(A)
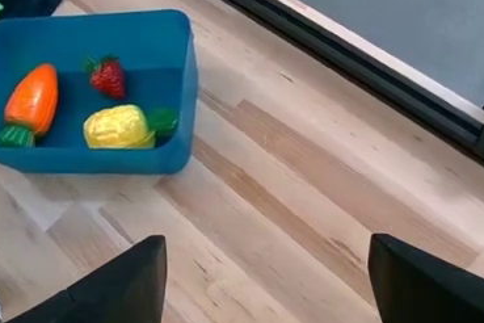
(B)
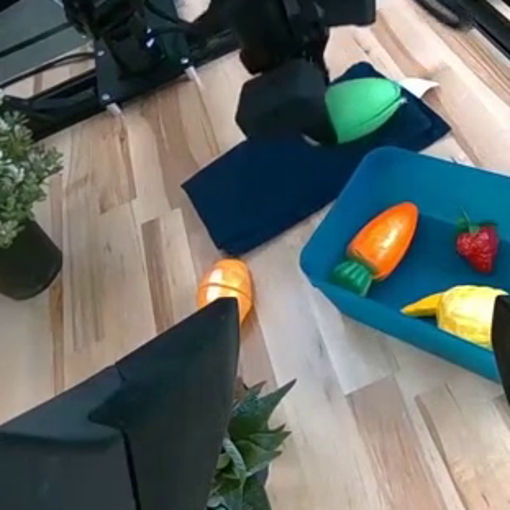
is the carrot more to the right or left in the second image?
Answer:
right
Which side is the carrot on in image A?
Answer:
left
